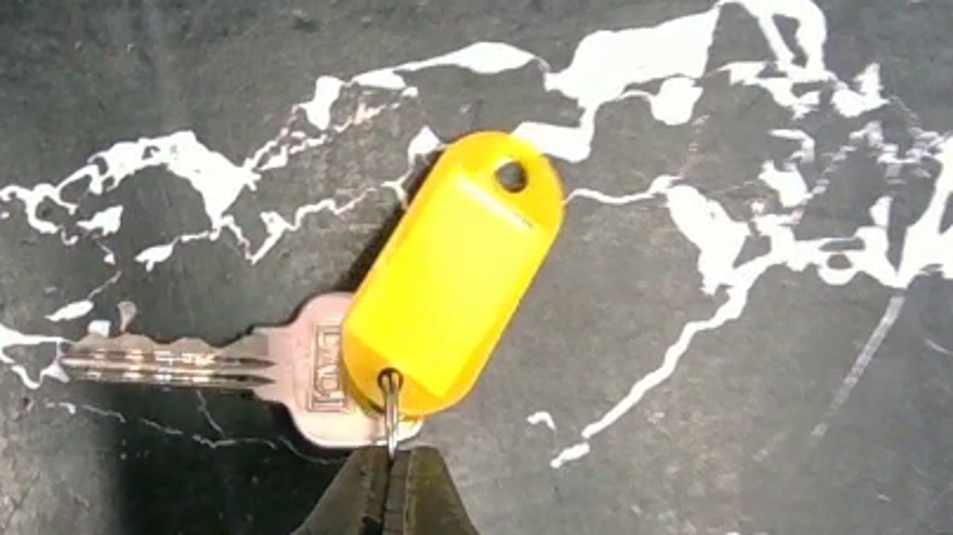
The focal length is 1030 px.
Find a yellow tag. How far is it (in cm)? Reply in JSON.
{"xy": [454, 267], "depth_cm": 15.0}
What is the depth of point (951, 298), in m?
0.190
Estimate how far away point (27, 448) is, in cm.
15.0
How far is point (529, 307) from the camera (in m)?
0.169
